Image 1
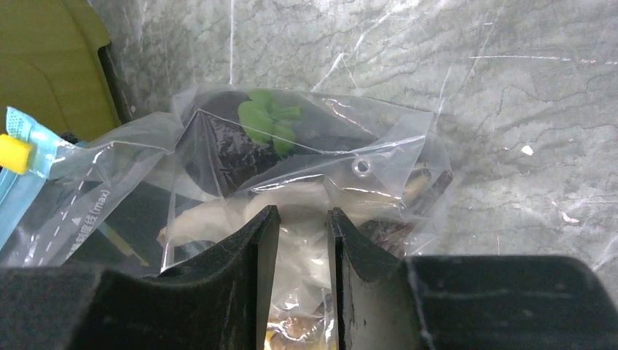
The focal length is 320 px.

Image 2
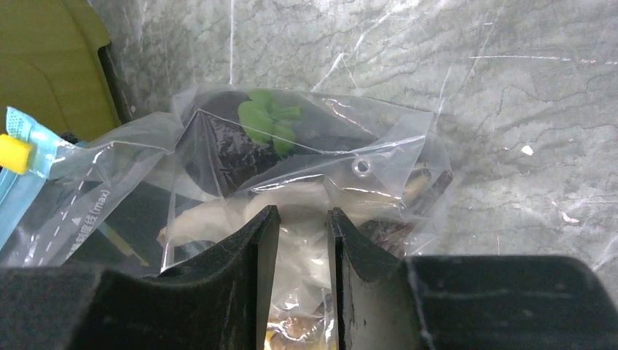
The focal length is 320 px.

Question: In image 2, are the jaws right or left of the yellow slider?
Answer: Right

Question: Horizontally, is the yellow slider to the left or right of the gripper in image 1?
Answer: Left

